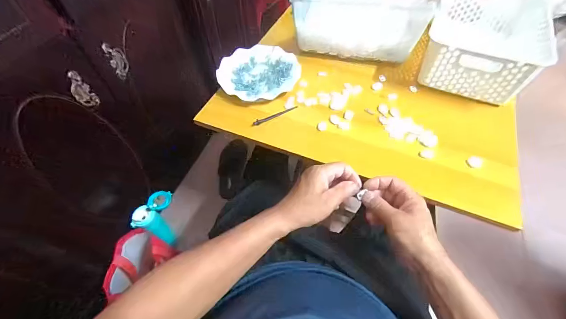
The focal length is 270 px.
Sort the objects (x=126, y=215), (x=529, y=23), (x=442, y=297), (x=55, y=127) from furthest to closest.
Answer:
(x=126, y=215) → (x=529, y=23) → (x=55, y=127) → (x=442, y=297)

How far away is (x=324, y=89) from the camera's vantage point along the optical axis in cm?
60.5

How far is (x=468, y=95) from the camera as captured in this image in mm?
564

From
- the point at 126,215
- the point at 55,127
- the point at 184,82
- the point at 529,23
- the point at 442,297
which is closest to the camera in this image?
the point at 442,297

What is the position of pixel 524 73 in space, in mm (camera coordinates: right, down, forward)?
(429, -153, 483)

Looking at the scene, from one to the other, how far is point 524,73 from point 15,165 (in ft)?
3.047

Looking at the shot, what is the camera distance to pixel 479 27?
27.23 inches

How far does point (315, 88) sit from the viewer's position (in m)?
0.608

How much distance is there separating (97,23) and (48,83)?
15.9cm

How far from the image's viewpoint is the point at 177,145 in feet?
2.991

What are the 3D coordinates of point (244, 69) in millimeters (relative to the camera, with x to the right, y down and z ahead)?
(-91, -212, 643)

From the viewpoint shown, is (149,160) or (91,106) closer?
(91,106)

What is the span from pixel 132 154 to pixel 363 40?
674 millimetres

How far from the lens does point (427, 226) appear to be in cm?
35.3

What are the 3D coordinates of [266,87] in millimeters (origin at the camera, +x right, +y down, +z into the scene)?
(-36, -159, 603)

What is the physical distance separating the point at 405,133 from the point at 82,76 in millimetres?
673

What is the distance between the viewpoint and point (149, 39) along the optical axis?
27.55 inches

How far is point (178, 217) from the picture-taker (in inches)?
39.38

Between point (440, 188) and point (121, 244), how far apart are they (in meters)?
0.740

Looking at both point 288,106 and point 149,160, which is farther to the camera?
point 149,160

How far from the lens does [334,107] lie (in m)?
0.569

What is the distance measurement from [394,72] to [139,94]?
25.47 inches

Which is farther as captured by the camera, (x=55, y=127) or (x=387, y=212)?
(x=55, y=127)
